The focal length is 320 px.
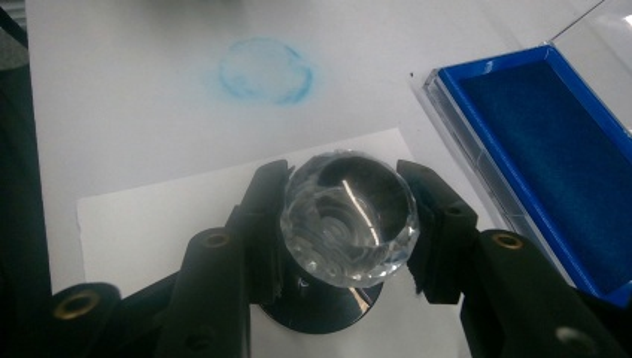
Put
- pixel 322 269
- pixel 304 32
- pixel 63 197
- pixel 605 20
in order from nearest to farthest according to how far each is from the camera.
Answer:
pixel 322 269
pixel 63 197
pixel 304 32
pixel 605 20

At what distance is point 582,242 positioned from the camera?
0.14 m

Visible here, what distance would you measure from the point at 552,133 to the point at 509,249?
132 millimetres

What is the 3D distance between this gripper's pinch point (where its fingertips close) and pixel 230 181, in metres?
0.06

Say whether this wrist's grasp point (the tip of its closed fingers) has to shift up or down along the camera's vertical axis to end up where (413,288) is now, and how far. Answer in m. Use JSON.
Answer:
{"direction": "down", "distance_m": 0.037}

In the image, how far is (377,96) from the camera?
17.5 centimetres

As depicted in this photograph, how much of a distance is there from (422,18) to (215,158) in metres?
0.16

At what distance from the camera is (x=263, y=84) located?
167 mm

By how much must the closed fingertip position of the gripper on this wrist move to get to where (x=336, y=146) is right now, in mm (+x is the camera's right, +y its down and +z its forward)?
(1, -24, 46)

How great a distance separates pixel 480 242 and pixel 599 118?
16.3cm

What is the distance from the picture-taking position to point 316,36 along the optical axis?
0.612 ft

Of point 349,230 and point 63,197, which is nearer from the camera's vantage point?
point 349,230

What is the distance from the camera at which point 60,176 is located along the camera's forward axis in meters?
0.13

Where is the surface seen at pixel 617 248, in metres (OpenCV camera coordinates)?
(0.135, 0.030, 0.143)

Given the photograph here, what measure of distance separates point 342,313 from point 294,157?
0.233 feet

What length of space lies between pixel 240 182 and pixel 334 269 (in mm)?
75

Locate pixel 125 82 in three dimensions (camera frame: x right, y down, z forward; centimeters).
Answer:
(-9.0, -4.7, 15.4)

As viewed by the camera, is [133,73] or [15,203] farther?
[133,73]

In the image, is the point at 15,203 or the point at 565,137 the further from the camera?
the point at 565,137

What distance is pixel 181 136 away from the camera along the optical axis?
14.7 centimetres

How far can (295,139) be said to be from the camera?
0.16 meters

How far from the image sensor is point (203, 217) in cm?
13.4

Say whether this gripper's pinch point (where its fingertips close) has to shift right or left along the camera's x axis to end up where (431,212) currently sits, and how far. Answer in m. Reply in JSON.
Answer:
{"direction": "right", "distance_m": 0.020}

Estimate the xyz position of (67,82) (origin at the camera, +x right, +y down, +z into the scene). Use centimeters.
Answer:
(-11.5, -4.5, 14.9)

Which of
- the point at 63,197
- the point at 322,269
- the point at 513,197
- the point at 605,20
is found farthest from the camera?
the point at 605,20

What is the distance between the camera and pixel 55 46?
0.16 metres

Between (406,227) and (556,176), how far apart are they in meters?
0.12
